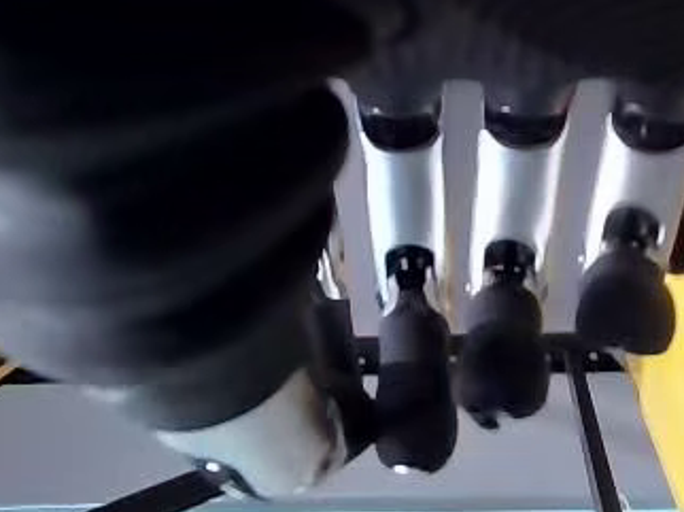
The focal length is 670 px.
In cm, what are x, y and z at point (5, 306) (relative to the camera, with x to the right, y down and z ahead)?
(-3.4, 0.6, 7.4)

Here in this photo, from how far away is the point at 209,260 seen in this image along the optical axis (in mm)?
69

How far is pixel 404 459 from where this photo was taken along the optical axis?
10.4cm

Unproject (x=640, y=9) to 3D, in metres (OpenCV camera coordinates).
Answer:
(0.032, -0.026, 0.074)

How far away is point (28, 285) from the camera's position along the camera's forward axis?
70 millimetres

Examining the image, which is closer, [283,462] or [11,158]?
[11,158]

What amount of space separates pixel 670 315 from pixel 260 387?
0.281ft

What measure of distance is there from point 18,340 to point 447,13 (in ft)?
0.193

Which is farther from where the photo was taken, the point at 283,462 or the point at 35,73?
the point at 283,462

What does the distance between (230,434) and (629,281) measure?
7.9cm

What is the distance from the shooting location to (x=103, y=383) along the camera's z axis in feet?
0.259

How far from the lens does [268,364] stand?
7.6 cm

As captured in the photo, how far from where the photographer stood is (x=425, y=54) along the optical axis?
85 mm

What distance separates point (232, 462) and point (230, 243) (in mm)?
33

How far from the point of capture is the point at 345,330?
0.314ft

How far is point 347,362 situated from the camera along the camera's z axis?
0.308 ft

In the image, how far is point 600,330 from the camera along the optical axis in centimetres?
12.0

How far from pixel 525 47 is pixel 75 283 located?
0.057 metres

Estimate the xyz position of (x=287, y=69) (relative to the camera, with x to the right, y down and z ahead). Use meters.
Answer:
(-0.005, -0.017, 0.067)

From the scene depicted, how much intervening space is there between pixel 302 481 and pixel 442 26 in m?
0.062
